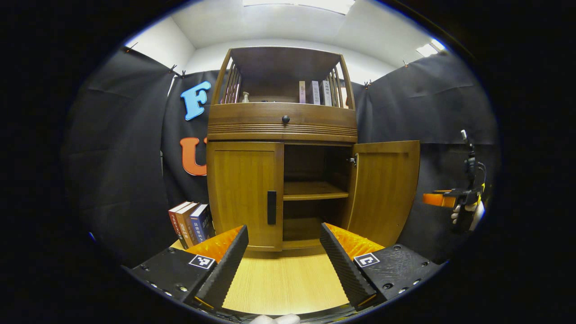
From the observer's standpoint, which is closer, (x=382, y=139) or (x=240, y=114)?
(x=240, y=114)

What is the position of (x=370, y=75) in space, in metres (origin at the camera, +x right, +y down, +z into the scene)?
(0.986, -1.163, 1.147)

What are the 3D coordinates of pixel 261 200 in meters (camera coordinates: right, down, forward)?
(-0.087, 0.149, 0.493)

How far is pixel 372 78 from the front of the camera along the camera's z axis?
1.152 metres

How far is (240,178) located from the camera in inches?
18.80

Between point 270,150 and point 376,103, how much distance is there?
122.1cm

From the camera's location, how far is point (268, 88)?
0.808 metres

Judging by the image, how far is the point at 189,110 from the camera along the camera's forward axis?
830 mm

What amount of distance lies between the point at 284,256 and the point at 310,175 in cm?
55.6

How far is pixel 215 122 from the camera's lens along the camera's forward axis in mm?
457

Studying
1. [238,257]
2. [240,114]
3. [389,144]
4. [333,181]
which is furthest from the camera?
[333,181]

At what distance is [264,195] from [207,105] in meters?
0.869

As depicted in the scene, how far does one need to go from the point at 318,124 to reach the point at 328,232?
0.444m

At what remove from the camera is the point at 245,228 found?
5.54 inches

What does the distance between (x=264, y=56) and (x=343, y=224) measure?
1023 millimetres

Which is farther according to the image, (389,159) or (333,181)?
(333,181)

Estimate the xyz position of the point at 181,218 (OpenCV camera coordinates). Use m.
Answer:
(-0.438, 0.260, 0.449)

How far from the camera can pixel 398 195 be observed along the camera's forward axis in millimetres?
294

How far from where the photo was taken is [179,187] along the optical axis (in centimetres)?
85.6

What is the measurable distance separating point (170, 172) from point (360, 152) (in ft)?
3.897

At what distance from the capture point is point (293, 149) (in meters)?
0.846

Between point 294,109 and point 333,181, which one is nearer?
point 294,109

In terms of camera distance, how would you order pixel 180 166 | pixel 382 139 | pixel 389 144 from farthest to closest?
1. pixel 382 139
2. pixel 180 166
3. pixel 389 144
